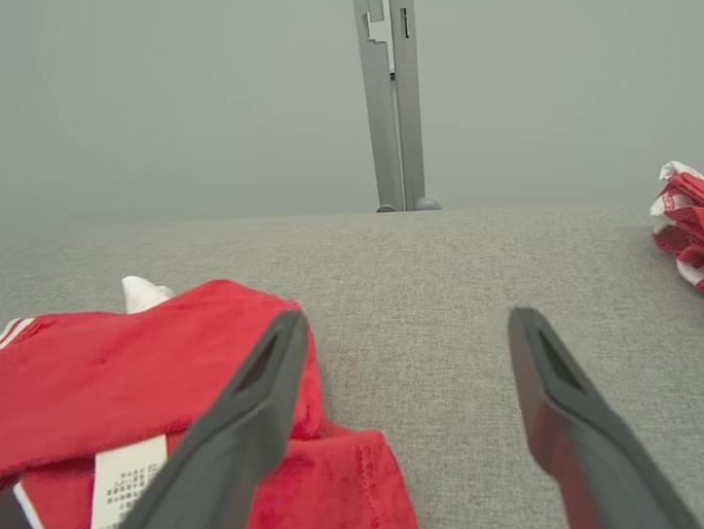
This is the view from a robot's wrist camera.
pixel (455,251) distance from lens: 35.7 centimeters
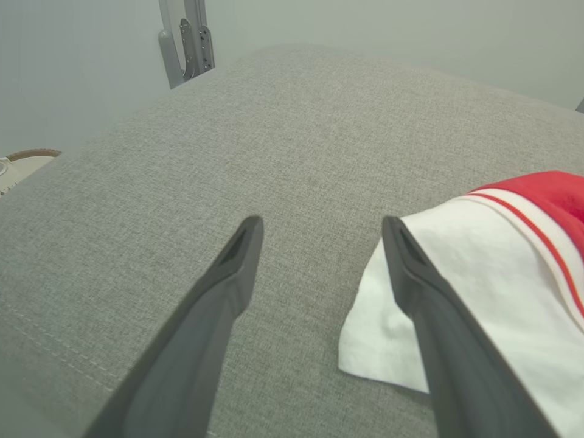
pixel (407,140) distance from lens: 23.8 centimeters
